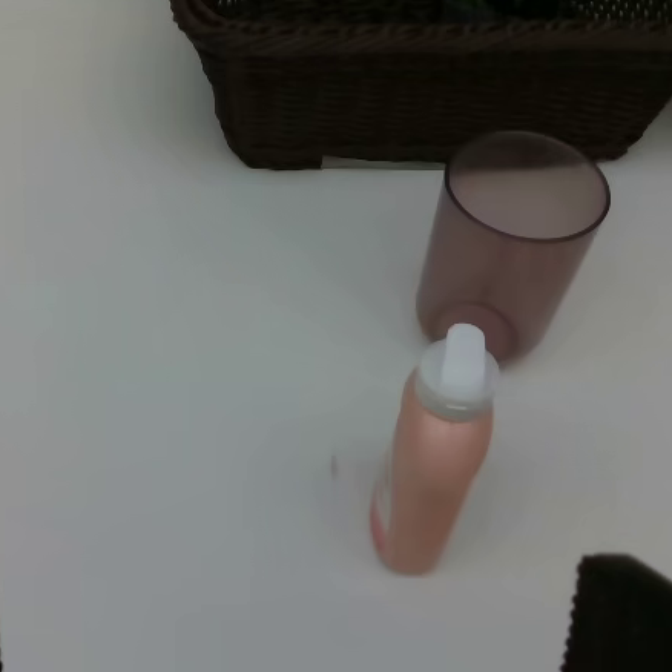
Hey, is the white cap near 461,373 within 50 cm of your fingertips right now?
yes
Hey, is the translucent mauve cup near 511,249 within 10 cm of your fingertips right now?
no
